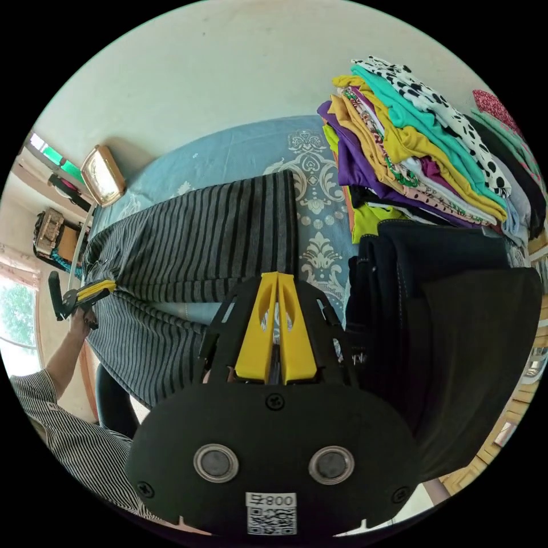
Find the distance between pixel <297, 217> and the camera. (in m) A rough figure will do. 0.30 meters
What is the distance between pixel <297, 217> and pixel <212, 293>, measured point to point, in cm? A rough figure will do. 22 centimeters
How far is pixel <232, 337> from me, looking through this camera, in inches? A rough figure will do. 3 inches
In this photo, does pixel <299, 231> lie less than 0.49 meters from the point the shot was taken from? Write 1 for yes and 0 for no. 1
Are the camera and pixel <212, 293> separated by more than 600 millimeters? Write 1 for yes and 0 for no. 0
